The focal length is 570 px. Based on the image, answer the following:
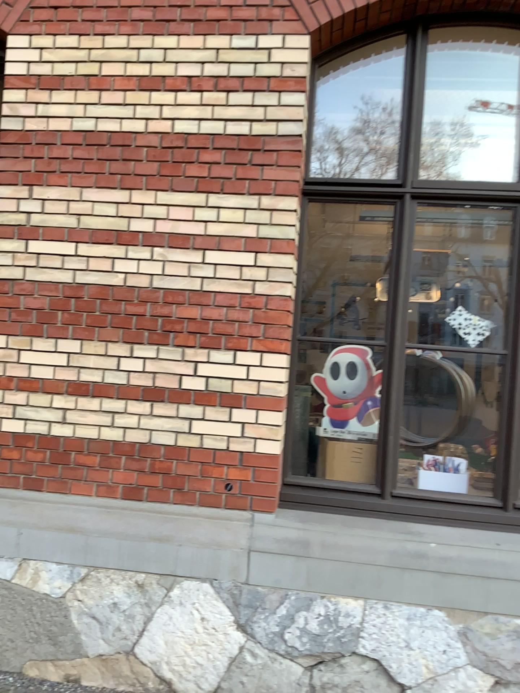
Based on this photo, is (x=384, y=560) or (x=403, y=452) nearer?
(x=384, y=560)

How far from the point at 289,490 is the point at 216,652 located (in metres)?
0.82

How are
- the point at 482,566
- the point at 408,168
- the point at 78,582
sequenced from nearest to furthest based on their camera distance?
the point at 482,566 < the point at 78,582 < the point at 408,168

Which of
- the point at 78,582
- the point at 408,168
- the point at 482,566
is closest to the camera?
the point at 482,566

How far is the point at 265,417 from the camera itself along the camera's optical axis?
277 cm

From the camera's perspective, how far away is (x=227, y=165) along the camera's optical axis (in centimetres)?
282

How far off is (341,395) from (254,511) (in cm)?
81

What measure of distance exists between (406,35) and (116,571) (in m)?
3.05

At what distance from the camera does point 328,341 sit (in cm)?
303

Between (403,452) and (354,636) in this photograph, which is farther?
(403,452)

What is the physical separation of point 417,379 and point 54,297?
1918 millimetres

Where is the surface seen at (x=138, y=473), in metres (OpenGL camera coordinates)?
(-0.60, -0.67, -2.84)

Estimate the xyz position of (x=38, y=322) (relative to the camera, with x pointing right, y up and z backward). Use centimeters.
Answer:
(-113, 9, -293)

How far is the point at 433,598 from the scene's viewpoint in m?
2.56

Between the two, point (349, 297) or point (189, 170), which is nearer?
point (189, 170)

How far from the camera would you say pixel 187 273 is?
2.84 meters

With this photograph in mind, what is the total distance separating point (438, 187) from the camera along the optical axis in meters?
2.93

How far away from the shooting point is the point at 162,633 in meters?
2.72

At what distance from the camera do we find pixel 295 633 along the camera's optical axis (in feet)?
8.63

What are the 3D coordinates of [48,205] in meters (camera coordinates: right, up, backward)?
(-1.07, 0.68, -2.93)

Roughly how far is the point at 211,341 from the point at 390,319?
931 millimetres

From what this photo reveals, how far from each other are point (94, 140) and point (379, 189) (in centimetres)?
148

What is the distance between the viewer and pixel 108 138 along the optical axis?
114 inches
